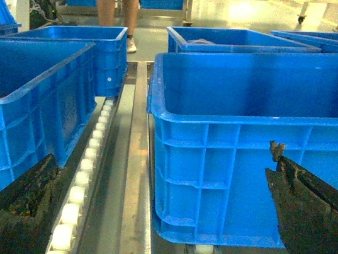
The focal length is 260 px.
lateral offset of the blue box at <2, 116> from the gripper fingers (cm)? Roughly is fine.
left 15
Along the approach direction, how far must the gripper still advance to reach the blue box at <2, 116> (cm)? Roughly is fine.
13
